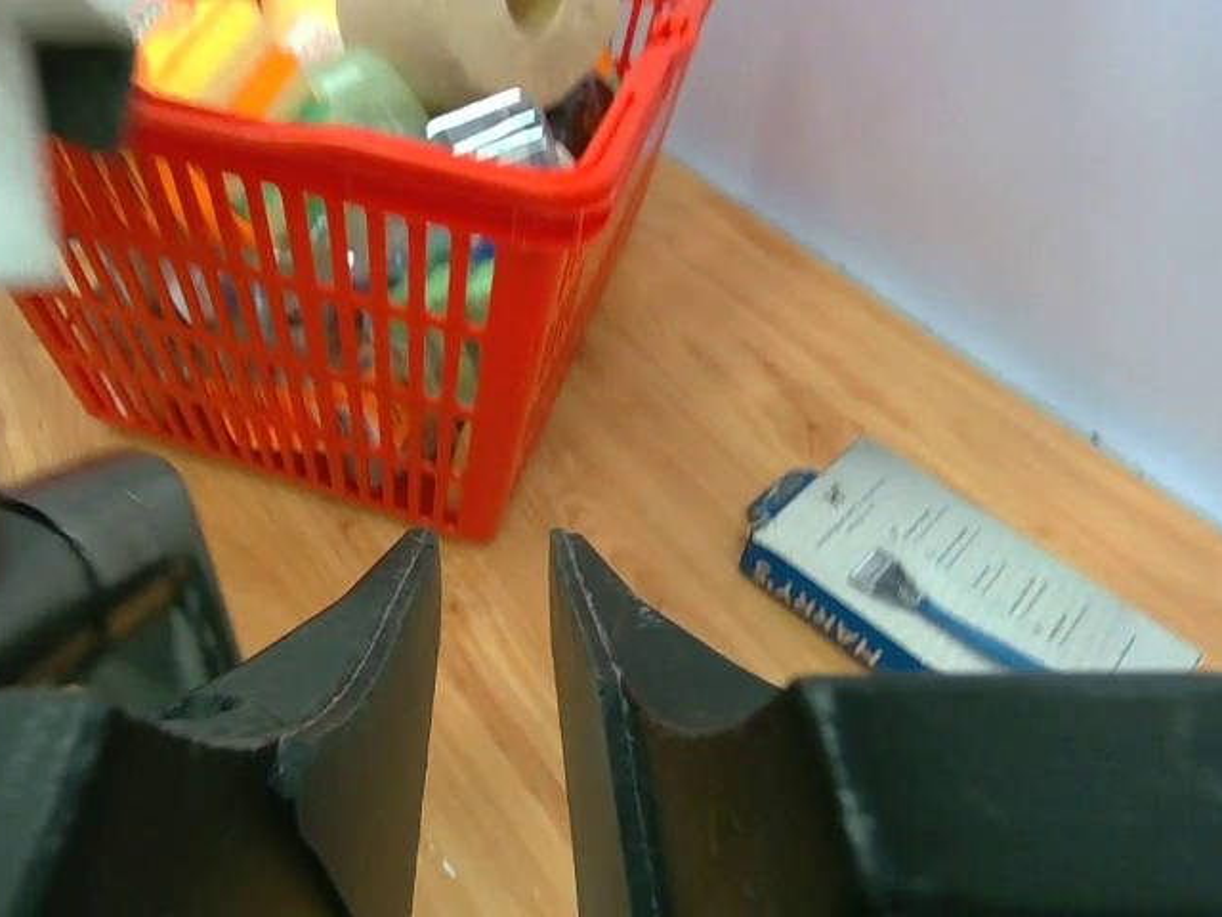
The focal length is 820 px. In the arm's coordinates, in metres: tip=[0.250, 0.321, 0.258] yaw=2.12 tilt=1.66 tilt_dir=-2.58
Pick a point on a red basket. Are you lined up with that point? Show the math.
Red basket: at (191, 373)
Spot straight below the gripper: below the picture
Gap right in the picture: about -0.137 m
Gap up in the picture: about 0.216 m
Picture right, in the arm's axes = (cos(yaw), sin(yaw)) = (cos(2.12), sin(2.12)) = (-0.522, 0.853)
Picture up, in the arm's axes = (-sin(yaw), cos(yaw)) = (-0.853, -0.522)
Move = gap right * picture right + gap up * picture up = -0.137 * (-0.522, 0.853) + 0.216 * (-0.853, -0.522) = (-0.113, -0.230) m
Target = tip + move = (0.250, 0.321) + (-0.113, -0.230) = (0.137, 0.091) m
Distance to move = sqrt((-0.113)^2 + (-0.230)^2) = 0.256 m
Lined up (within 0.02 m)? 0.256 >= 0.02, so no
